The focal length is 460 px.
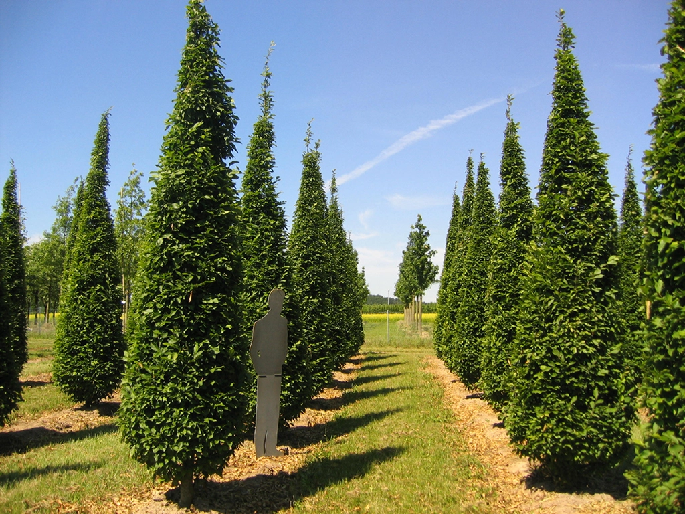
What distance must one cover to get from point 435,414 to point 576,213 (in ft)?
23.4

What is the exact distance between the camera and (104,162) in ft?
42.5

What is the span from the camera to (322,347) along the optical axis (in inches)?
519

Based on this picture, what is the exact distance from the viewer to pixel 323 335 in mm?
13391

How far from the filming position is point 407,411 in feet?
40.7

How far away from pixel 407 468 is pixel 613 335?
3919 mm

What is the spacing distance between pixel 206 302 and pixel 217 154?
2.22m

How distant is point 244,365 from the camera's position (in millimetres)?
6473

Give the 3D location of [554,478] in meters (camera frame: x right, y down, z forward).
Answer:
(3.05, 3.18, 6.67)

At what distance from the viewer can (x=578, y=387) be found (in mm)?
6367

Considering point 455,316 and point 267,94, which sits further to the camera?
point 455,316

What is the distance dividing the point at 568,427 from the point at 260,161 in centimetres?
734

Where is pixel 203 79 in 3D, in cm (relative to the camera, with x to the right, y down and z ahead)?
(-200, -255, 667)

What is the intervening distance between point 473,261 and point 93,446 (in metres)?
10.8

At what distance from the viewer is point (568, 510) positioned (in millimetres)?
6012

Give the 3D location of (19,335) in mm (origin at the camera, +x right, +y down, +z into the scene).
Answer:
(-9978, 2430, 14352)

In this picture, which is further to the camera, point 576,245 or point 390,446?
point 390,446

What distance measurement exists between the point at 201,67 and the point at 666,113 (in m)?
5.78

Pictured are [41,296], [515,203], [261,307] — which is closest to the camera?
[261,307]

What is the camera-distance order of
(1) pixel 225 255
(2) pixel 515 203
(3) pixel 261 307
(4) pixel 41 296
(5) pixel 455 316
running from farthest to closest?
(4) pixel 41 296 > (5) pixel 455 316 > (2) pixel 515 203 > (3) pixel 261 307 > (1) pixel 225 255

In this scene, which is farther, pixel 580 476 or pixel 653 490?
pixel 580 476

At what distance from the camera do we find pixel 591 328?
6.37m

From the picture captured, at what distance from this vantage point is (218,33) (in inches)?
277
